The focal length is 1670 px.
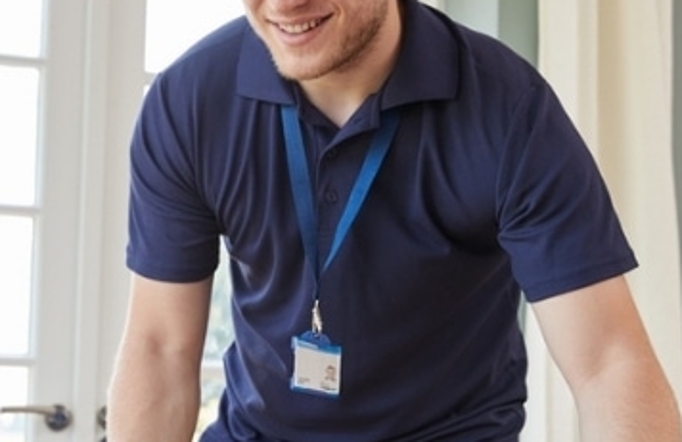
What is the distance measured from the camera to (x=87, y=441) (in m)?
3.49

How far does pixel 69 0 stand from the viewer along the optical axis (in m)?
3.58

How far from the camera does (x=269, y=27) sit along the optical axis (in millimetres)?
2084

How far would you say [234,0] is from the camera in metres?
3.81

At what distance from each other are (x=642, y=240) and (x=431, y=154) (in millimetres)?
1720

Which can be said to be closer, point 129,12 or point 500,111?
point 500,111

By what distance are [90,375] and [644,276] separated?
123 cm

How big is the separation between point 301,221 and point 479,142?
247 millimetres

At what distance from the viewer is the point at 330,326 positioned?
2.11 metres

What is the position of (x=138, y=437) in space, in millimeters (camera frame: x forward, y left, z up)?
(2189, 266, -285)

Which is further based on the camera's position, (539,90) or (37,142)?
(37,142)

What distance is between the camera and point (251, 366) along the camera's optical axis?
2.19 metres

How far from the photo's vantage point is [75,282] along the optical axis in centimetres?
352

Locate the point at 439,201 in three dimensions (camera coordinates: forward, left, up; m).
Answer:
(2.09, -0.12, 0.02)

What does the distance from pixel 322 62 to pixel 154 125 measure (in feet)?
0.95

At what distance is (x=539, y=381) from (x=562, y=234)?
164 centimetres

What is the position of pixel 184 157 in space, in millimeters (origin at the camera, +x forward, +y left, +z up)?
(2209, 206, 84)

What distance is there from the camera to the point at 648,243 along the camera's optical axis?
12.2 feet

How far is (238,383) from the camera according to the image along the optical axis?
2.23 metres

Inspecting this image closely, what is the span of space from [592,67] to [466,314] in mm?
1683

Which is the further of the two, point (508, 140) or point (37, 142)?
point (37, 142)
